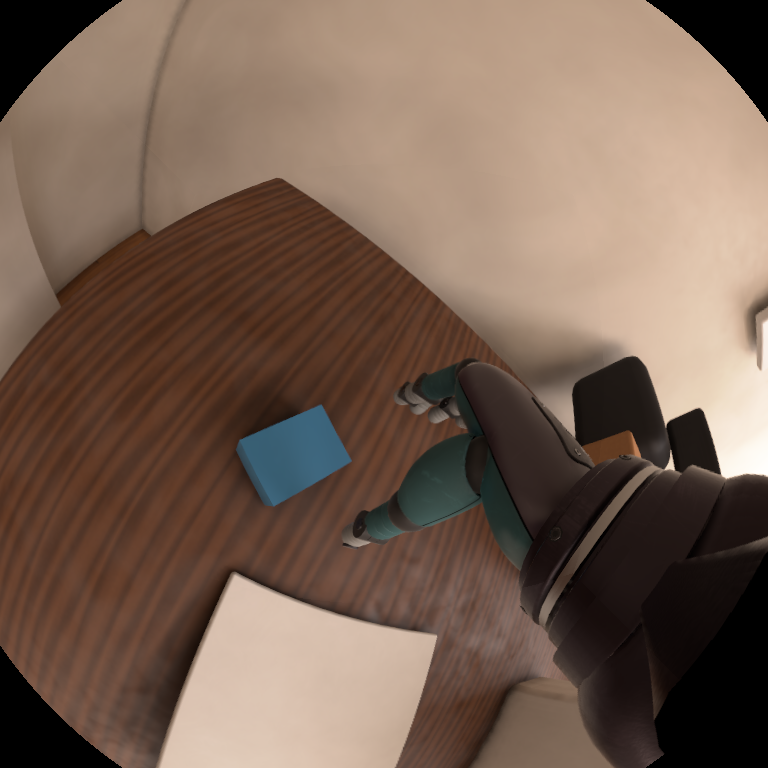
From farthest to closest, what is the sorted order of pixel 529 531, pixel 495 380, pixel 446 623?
pixel 446 623 → pixel 495 380 → pixel 529 531

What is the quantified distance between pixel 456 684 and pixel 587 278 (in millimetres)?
811

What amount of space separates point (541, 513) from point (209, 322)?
10.90 inches

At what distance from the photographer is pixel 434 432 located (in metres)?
0.32

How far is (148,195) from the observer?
2.330 ft

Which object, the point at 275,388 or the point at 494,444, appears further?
the point at 275,388

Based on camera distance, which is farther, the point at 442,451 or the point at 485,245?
the point at 485,245

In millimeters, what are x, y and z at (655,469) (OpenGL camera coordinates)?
(71, -22, -46)

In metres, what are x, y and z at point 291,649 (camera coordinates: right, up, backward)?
(-0.071, -0.205, -0.138)

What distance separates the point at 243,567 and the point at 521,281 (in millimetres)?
744

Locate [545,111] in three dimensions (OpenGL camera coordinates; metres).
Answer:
(0.315, 0.531, -0.290)

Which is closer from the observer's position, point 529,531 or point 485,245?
point 529,531

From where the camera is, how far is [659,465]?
38.1 cm

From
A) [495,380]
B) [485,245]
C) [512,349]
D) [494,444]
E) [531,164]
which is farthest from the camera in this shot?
[512,349]

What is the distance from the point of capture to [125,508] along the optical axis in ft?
0.42

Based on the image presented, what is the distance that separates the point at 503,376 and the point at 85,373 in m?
0.30

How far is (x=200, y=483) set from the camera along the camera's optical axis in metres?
0.17

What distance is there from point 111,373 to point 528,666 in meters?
0.68

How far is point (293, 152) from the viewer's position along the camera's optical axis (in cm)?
52.3

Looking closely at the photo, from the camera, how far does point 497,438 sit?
87 mm

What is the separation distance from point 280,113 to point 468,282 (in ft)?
2.23

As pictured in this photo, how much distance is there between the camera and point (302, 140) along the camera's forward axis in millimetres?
493

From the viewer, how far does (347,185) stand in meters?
0.57
